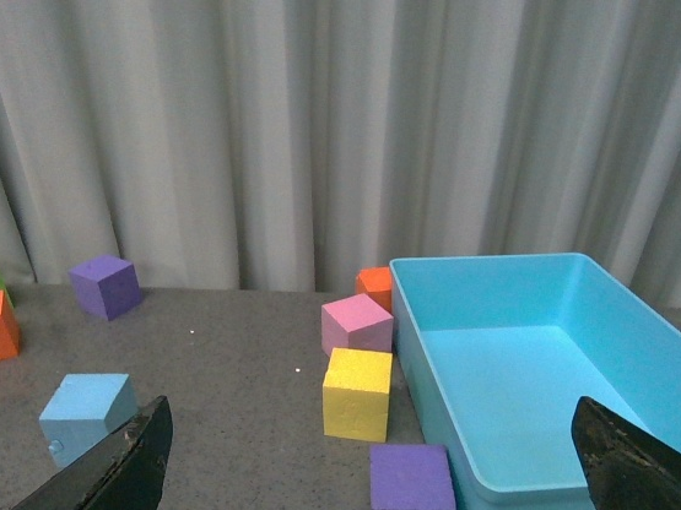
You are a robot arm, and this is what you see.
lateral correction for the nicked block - left 8.1 inches
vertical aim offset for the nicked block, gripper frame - down 8.4 inches
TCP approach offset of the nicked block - 8.9 inches
